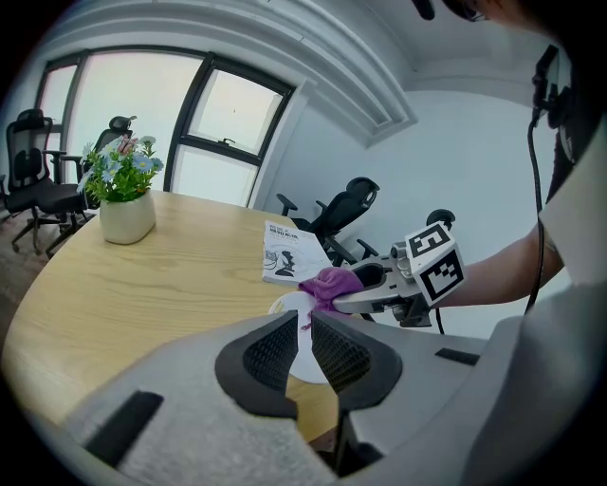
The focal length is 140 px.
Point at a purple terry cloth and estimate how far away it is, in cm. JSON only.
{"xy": [334, 282], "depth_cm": 20.8}
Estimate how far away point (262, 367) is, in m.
0.062
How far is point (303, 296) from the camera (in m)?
0.257
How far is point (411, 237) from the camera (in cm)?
19.1
